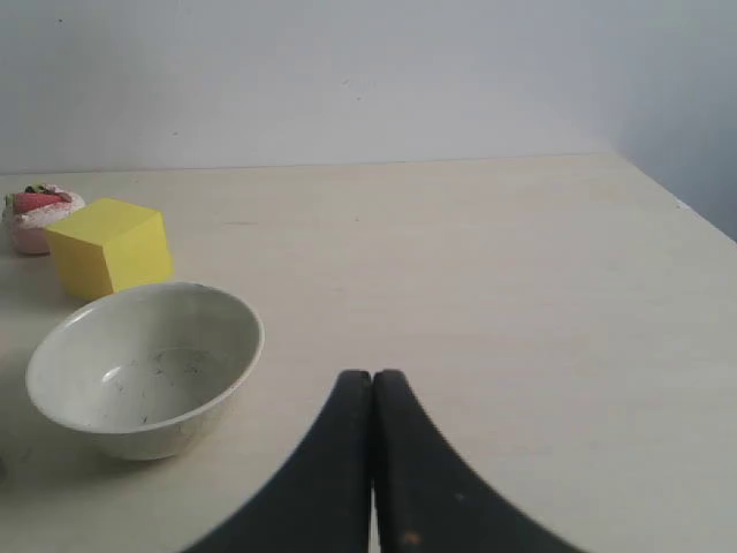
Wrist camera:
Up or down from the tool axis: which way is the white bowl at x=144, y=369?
Move down.

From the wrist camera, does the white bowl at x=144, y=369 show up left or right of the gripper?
For the white bowl at x=144, y=369, it's left.

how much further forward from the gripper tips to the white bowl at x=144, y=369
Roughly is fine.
Still 22 centimeters.

